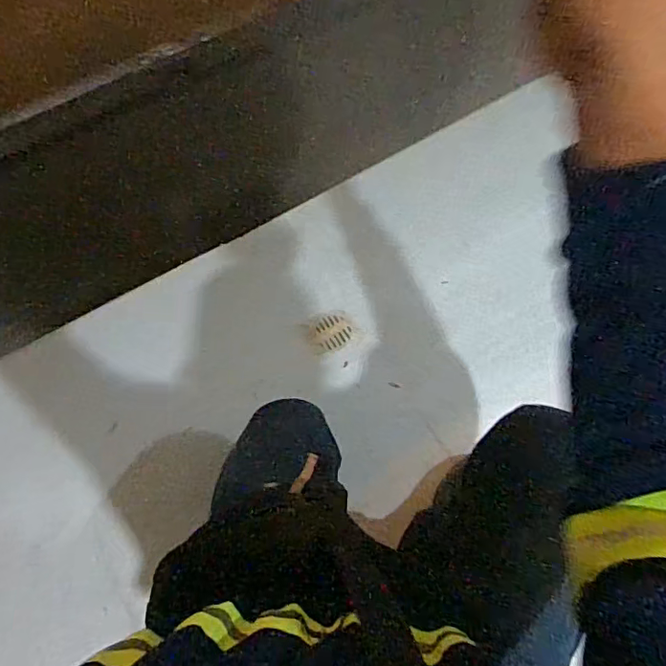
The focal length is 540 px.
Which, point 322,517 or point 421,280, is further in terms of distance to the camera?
point 421,280

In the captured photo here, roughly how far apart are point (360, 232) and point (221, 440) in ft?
1.66

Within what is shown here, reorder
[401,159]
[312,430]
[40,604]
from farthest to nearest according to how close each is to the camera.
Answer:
[401,159] → [40,604] → [312,430]

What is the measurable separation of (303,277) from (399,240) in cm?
21.6

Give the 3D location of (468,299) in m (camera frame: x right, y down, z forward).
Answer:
(0.261, -0.064, 1.036)

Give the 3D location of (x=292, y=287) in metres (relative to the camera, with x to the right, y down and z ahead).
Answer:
(-0.080, -0.089, 1.054)

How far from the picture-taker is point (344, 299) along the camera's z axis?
1.07 meters

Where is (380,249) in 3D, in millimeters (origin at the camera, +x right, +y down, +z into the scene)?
(99, -175, 1119)

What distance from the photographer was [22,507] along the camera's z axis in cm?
92.0

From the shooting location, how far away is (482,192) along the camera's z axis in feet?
3.33

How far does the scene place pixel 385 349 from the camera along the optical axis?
1026 mm

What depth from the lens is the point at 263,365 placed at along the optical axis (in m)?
1.02

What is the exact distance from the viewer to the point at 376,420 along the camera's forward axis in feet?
3.27

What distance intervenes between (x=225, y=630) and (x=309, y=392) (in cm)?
65.1

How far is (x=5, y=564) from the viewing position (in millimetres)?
894

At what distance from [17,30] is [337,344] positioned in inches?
29.49

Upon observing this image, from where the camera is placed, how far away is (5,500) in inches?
36.07

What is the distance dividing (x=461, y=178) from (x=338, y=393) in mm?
477

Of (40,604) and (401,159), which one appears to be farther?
(401,159)

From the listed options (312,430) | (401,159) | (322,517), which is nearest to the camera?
(322,517)

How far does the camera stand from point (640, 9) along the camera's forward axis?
7.84 inches

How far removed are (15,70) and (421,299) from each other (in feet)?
2.74

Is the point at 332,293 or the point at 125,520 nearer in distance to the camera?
the point at 125,520
